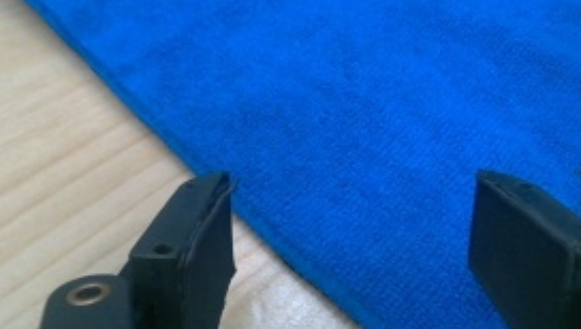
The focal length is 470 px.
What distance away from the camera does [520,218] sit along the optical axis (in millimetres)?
80

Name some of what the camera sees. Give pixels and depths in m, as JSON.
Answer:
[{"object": "cloth", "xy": [364, 63], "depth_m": 0.171}]

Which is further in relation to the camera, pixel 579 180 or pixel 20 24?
pixel 20 24

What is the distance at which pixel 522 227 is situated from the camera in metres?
0.080

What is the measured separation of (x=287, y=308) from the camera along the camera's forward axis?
0.122 m

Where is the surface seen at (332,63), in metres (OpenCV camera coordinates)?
(0.015, -0.037, 0.171)

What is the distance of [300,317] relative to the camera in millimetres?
121

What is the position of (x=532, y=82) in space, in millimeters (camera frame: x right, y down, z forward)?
(89, -30, 168)

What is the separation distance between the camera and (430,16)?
18.7cm

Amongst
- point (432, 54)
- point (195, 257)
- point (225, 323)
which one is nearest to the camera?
point (195, 257)

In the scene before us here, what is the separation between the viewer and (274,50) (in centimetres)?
17.5

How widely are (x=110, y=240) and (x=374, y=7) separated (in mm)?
134

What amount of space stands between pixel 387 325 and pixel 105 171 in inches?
3.78

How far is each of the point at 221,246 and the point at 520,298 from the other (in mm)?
55

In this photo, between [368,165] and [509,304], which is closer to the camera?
[509,304]

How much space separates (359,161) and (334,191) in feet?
0.046

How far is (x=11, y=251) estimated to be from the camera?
13.0cm

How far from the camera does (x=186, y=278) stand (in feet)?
0.225
